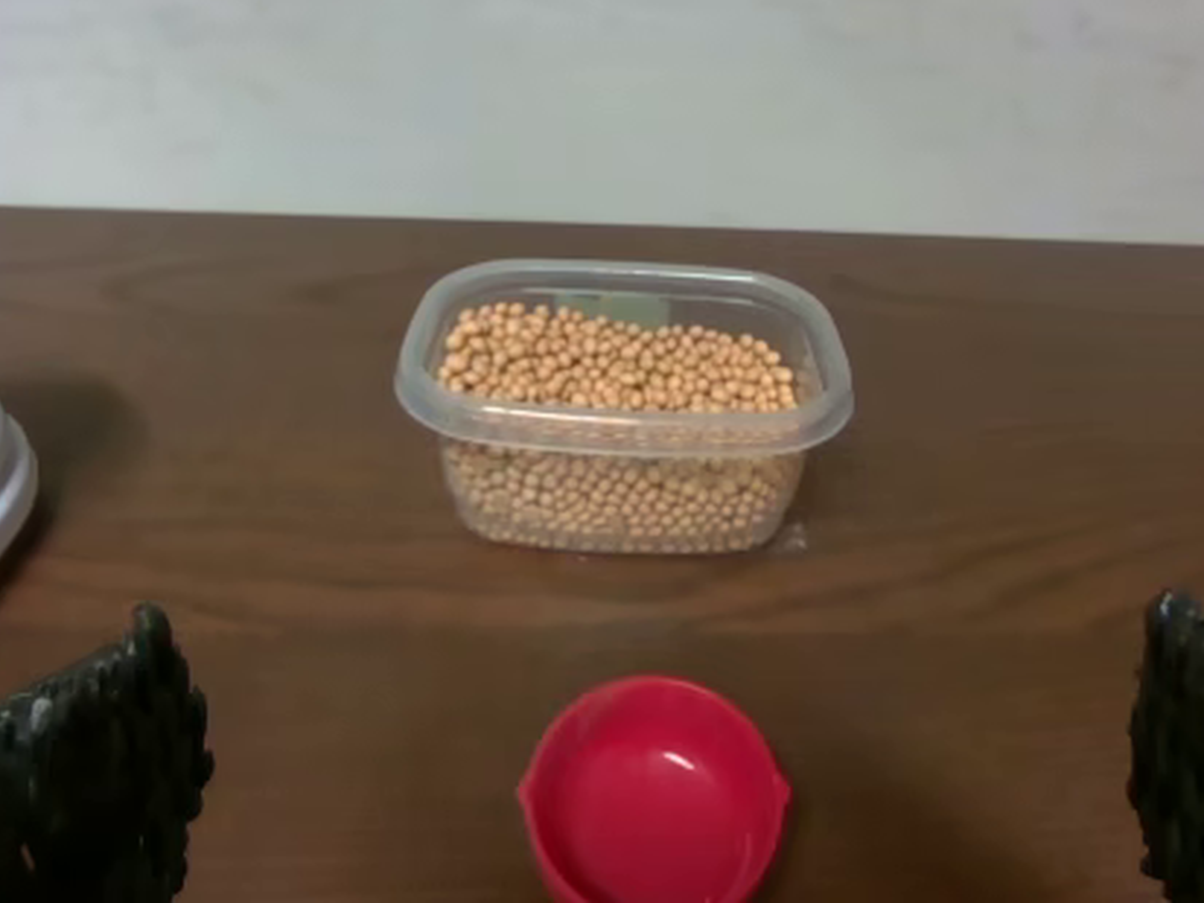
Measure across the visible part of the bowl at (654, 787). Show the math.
True size ~ 6.6 cm
Edges: (520, 789), (785, 789)
Size in pixels = 785 - 520 = 265 px
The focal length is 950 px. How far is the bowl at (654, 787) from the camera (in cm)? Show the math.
Distance = focal length * true size / size in pixels = 950 * 6.6 / 265 = 23.7 cm
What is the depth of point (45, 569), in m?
0.335
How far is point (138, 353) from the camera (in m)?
0.461
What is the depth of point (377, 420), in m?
0.422
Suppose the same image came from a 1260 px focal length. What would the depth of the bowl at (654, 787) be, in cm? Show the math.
Distance = focal length * true size / size in pixels = 1260 * 6.6 / 265 = 31.4 cm
